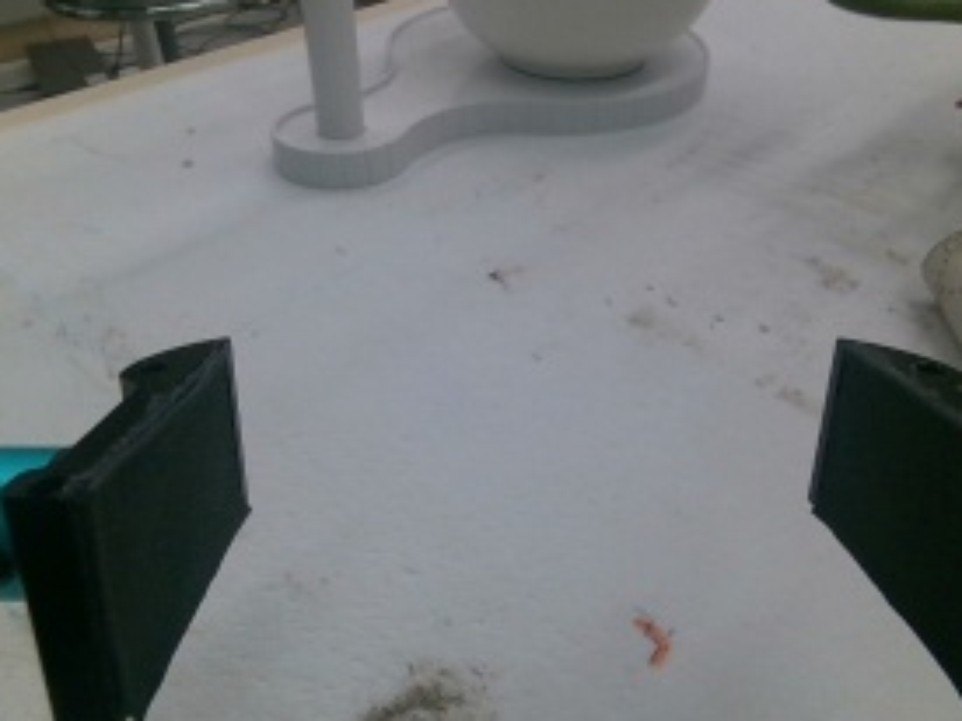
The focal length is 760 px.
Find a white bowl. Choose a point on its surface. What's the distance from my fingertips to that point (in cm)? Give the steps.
Where the fingertips would meet: at (526, 425), depth ≈ 11.4 cm
White bowl: at (578, 15), depth ≈ 32.3 cm
Forward = object depth - fingertip depth = 32.3 - 11.4 = 20.9 cm
Right of the fingertips ≈ 4.0 cm
Down from the fingertips ≈ -16.1 cm
Straight-line distance = √(forward² + right² + down²) = √(20.9² + 4.0² + (-16.1)²) = 26.7 cm
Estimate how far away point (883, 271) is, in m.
0.27
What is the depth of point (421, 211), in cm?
29.6
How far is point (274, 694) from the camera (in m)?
0.15
